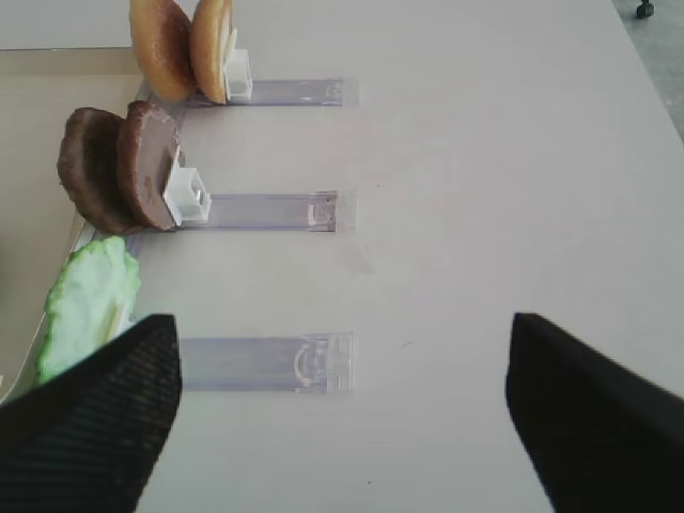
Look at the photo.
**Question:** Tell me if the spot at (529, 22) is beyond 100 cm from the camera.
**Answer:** no

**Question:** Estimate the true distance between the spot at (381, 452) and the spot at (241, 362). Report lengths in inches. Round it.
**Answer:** 4

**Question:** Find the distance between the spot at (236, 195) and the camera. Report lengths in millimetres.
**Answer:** 424

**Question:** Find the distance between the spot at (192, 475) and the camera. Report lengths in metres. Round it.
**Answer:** 0.30

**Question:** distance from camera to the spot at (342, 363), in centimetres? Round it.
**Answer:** 34

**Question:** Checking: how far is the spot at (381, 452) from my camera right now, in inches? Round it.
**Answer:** 12

